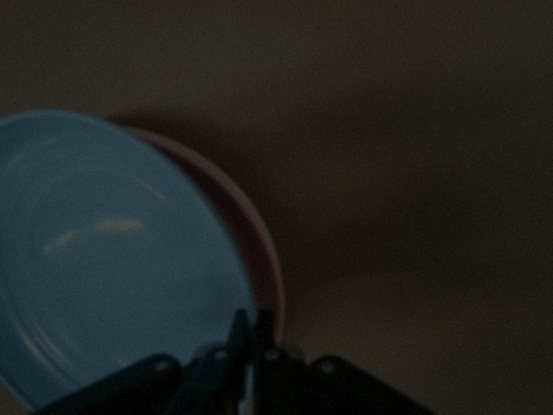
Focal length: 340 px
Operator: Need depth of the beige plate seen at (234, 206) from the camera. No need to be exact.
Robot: 21 centimetres, roughly.
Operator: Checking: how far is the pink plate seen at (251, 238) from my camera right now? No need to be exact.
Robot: Somewhere near 21 centimetres.
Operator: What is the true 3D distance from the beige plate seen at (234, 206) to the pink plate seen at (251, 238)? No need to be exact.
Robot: roughly 2 centimetres
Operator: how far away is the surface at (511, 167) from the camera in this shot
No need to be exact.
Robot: About 20 centimetres from the camera.
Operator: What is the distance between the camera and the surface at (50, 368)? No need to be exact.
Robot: Maybe 21 centimetres.
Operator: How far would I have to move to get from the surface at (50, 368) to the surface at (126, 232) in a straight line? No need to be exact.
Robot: Somewhere around 10 centimetres.
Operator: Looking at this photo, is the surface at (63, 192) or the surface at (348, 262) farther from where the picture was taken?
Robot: the surface at (348, 262)
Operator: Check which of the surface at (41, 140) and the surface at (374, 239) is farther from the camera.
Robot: The surface at (374, 239) is the farther one.
